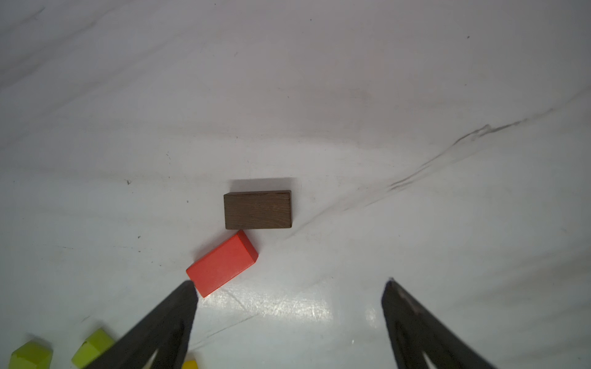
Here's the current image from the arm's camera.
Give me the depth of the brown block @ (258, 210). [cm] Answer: around 18.1 centimetres
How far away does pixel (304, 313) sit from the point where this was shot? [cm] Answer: around 19.8 centimetres
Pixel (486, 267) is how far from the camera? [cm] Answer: around 18.1 centimetres
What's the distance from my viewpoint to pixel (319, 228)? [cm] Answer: around 19.2 centimetres
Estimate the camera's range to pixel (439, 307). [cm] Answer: around 18.6 centimetres
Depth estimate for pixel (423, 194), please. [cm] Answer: around 18.2 centimetres
